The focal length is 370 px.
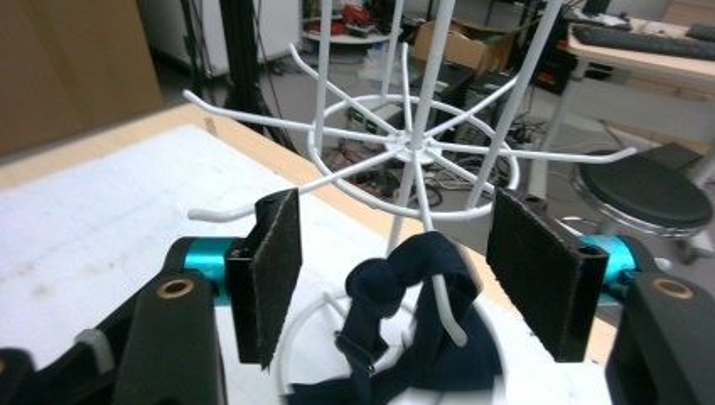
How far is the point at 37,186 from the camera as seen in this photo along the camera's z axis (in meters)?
0.433

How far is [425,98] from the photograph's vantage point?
0.529ft

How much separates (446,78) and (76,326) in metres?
1.528

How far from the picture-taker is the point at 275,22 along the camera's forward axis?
7.531 ft

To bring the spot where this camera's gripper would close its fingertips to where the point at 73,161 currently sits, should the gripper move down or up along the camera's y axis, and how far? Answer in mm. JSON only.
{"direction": "up", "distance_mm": 62}

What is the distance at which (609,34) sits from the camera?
112.5cm

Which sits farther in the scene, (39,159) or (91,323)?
(39,159)

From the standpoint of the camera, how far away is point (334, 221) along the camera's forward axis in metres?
0.423

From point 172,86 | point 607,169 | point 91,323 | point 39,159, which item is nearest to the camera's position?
point 91,323

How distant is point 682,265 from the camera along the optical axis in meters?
1.337

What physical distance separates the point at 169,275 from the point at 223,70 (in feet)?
7.039

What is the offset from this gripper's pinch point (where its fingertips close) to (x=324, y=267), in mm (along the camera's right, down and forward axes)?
(-42, 60, 261)

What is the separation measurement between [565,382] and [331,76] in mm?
2340

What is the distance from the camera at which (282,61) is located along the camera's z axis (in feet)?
8.293

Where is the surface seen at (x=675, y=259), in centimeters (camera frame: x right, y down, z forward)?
(119.2, 21.4, 136.3)

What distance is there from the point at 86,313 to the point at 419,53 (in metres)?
2.567

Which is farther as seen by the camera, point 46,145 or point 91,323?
point 46,145

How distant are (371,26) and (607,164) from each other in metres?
2.206

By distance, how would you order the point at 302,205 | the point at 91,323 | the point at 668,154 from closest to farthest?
the point at 91,323
the point at 302,205
the point at 668,154

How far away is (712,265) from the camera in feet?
4.420

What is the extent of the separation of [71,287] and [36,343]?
53 millimetres

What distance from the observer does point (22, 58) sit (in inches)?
55.73

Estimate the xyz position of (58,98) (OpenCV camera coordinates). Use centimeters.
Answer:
(-128.7, -44.5, 156.6)

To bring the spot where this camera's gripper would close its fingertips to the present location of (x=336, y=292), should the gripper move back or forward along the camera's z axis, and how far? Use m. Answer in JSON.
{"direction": "forward", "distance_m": 0.236}

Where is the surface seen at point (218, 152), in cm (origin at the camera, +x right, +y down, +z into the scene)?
(-19.4, -6.9, 51.2)

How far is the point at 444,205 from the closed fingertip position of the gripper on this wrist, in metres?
1.440

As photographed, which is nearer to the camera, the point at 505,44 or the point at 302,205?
the point at 302,205
